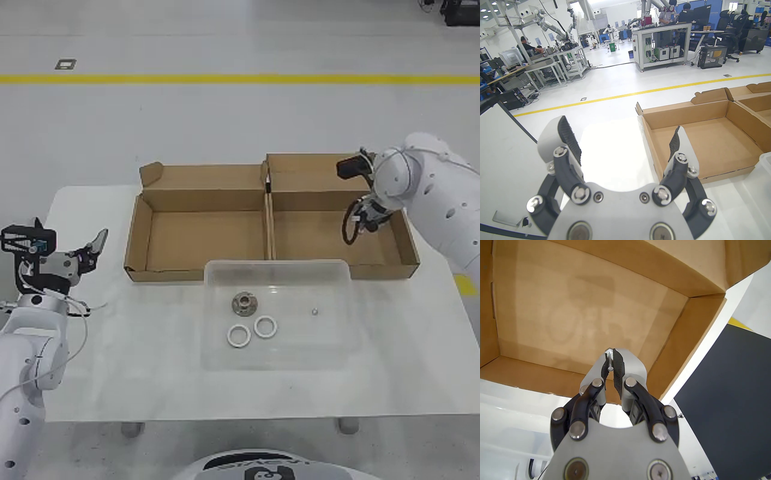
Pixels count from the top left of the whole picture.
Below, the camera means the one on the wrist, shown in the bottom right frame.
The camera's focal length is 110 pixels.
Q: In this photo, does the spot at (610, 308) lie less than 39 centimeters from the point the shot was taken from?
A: yes
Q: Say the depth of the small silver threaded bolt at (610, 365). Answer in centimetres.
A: approx. 12.5 centimeters
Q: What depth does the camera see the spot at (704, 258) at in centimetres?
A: approx. 11.1 centimeters
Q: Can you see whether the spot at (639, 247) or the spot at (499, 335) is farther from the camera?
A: the spot at (499, 335)
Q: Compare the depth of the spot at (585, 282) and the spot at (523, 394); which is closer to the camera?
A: the spot at (585, 282)
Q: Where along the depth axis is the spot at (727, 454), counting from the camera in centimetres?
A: approx. 50.6 centimeters
